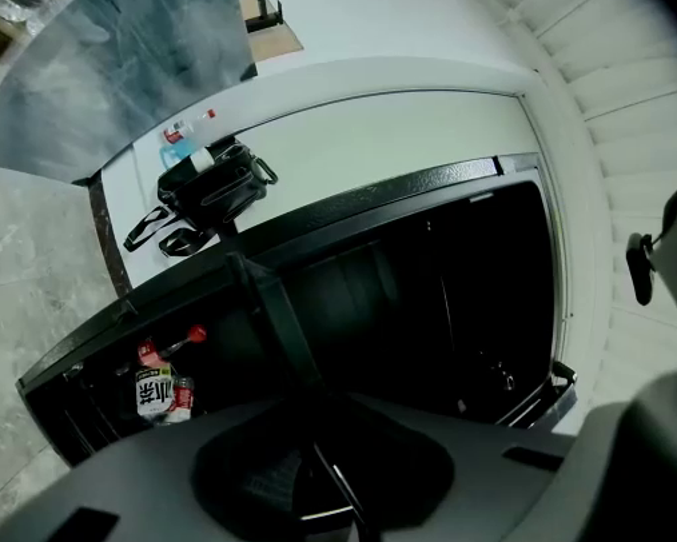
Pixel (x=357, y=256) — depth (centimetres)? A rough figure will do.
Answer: It's about 48 centimetres away.
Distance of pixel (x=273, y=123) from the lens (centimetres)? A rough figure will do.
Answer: 77 centimetres or so.
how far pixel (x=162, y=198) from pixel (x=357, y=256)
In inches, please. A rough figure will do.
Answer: That's roughly 23 inches.
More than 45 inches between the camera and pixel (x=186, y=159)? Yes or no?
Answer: no
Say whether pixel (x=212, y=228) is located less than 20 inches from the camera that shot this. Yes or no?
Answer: no
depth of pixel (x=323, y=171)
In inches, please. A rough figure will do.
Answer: Looks like 31 inches.
